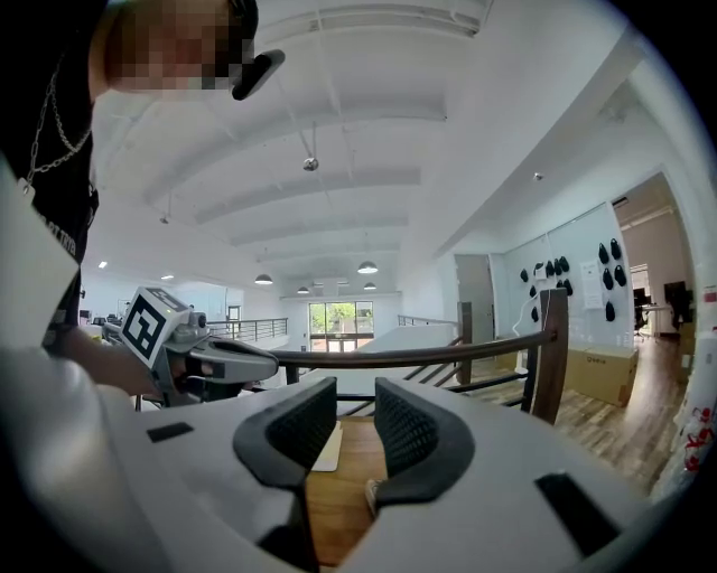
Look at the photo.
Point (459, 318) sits 82 inches from the camera.
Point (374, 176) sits 111 inches from the camera.
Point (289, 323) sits 230 inches from the camera.
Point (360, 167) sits 101 inches from the camera.
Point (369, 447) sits 19 inches from the camera.
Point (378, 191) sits 125 inches from the camera.
